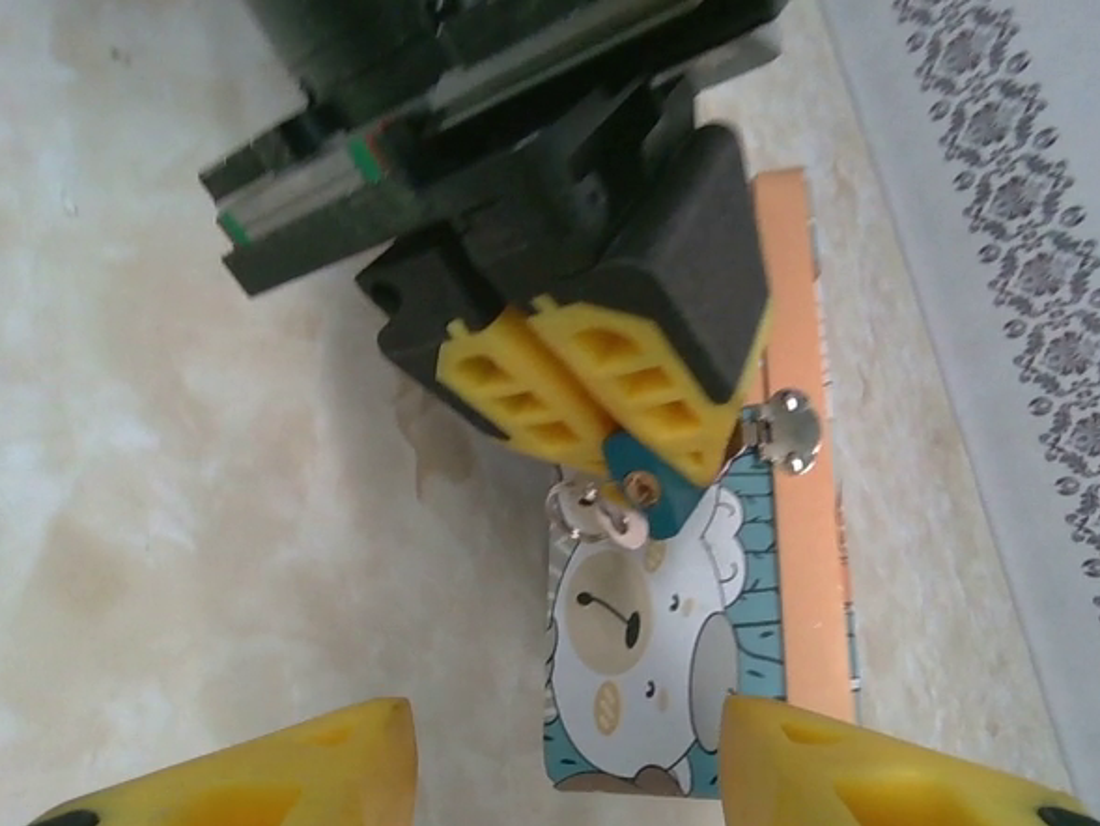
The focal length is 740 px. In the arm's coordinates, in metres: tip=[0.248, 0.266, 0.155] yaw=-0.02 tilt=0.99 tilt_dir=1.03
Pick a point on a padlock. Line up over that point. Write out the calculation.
Padlock: pixel (634, 468)
Spot straight below the gripper: (248, 733)
Offset right in the image: about 0.036 m
Offset up in the image: about 0.051 m
Image right, in the arm's axes = (cos(yaw), sin(yaw)) = (cos(-0.02), sin(-0.02)) = (1.000, -0.020)
Image up, in the arm's axes = (-sin(yaw), cos(yaw)) = (0.020, 1.000)
Move = offset right * image right + offset up * image up = 0.036 * (1.000, -0.020) + 0.051 * (0.020, 1.000) = (0.037, 0.050) m
New position = tip + move = (0.248, 0.266) + (0.037, 0.050) = (0.285, 0.316) m
Distance to move = sqrt(0.037^2 + 0.050^2) = 0.062 m
Already lined up (within 0.02 m)? 0.062 >= 0.02, so no
